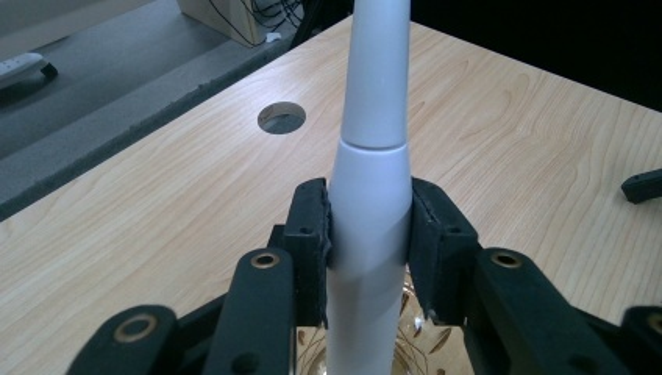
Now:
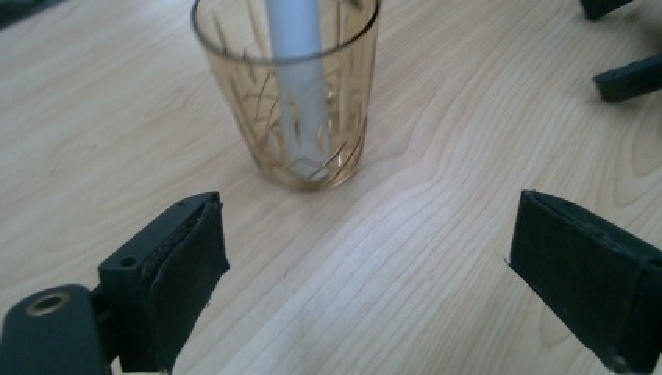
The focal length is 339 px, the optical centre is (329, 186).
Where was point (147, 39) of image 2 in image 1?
[171, 226]
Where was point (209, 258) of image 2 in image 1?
on the gripper
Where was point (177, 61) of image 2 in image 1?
[204, 259]
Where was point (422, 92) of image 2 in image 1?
hidden
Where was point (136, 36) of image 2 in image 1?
[159, 222]
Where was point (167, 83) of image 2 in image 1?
[195, 292]
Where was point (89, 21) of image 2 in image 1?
[109, 199]
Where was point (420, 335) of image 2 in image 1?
out of view
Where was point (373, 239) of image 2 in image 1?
out of view
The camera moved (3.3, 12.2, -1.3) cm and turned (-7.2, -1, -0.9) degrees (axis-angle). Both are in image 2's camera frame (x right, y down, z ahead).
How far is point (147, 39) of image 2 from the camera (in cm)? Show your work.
Match in image 1: (171, 226)
Lens distortion: small
With the camera's turn undone = (171, 226) rotated by (7.2, 1, 0.9) degrees = (179, 181)
Disparity in y = 181 − 39 = 142 px
Pixels from centre = 181 − 186 = -5 px
Depth = (focal length × move down − pixels from centre × move ahead) / disparity = (339 × 12.2 − (-5) × (-1.3)) / 142 = (4135.8 − 6.5) / 142 = 4129.3 / 142 = 29.1 cm
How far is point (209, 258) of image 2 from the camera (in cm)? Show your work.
Match in image 1: it moves with the camera, so can't triangulate
Depth by eye ≈ 8.5 cm
